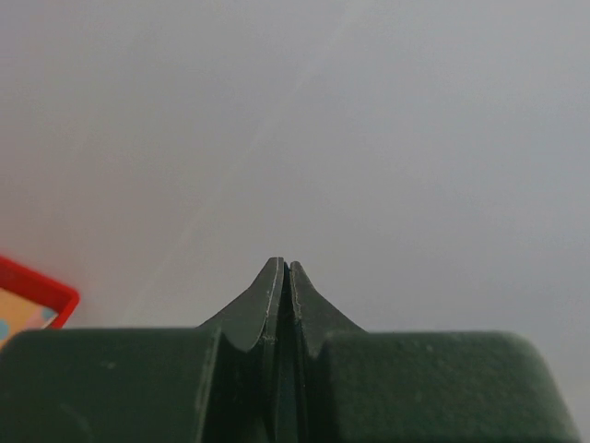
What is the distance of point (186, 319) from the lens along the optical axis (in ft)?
2.130

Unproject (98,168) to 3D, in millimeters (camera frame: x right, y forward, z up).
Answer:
(-265, 502, 79)

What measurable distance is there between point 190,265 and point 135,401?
1.889 ft

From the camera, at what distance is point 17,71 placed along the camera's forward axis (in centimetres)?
43.7

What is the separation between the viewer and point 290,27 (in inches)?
15.89

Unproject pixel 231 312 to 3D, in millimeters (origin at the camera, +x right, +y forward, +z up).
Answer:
(-14, 90, -22)

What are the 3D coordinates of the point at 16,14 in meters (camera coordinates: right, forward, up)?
(-0.307, 0.405, 0.238)

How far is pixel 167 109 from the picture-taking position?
1.497 ft

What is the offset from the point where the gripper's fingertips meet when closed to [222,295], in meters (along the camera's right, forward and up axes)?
(-0.110, 0.468, -0.103)

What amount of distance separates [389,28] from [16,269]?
0.662 m

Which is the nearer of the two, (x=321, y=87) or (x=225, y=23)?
(x=225, y=23)

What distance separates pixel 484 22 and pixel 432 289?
0.389m

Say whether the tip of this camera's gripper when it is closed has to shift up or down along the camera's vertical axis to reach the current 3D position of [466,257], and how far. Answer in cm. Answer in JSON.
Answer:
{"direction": "down", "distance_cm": 3.4}

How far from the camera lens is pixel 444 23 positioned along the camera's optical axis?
0.396 meters

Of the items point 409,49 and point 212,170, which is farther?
point 212,170

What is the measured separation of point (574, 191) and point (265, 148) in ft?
1.418

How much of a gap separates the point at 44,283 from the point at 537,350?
89.2 cm

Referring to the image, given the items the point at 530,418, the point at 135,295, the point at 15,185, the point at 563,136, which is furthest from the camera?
the point at 135,295

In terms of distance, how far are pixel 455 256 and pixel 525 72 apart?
0.269 meters

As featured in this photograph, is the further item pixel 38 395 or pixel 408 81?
pixel 408 81

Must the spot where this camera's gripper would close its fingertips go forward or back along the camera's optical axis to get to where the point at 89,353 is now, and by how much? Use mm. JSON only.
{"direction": "back", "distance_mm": 116}

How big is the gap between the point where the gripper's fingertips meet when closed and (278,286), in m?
0.037

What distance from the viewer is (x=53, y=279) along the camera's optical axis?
0.611 m

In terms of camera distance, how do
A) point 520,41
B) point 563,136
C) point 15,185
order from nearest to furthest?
point 520,41
point 563,136
point 15,185

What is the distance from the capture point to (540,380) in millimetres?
32

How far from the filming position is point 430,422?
2.9cm

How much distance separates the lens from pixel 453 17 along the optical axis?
0.393m
